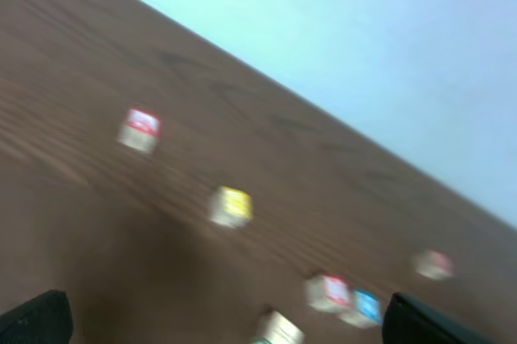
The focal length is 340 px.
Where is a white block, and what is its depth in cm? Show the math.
Position in the image: (139, 130)
Opposite edges: (133, 148), (147, 113)
Size in pixels = sqrt((147 - 133)**2 + (148 - 113)**2) = 38 px
Real size ~ 4.2 cm
Depth = focal length * real size / size in pixels = 340 * 4.2 / 38 = 37.6 cm
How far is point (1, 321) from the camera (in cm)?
7.3
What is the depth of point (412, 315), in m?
0.082
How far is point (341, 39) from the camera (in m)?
0.554
